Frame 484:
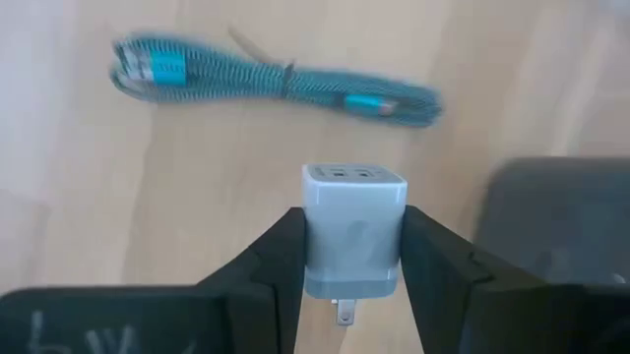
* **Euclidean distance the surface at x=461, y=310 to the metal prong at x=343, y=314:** 5 centimetres
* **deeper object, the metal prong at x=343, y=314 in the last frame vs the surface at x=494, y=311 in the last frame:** the metal prong at x=343, y=314 in the last frame
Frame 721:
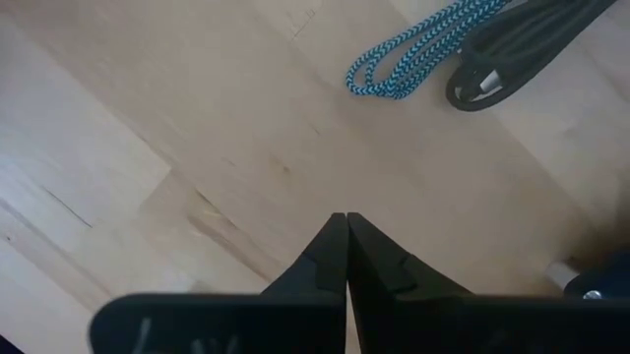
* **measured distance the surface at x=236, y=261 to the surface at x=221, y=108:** 9 centimetres
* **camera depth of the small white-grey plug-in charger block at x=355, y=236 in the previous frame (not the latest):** 10 centimetres
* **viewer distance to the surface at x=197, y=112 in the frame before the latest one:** 17 centimetres
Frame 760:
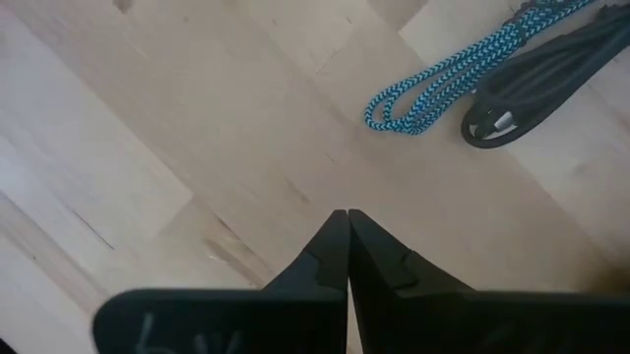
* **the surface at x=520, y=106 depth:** 14 centimetres
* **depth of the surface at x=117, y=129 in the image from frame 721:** 18 centimetres
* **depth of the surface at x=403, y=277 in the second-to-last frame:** 6 centimetres
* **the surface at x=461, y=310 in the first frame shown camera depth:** 6 centimetres
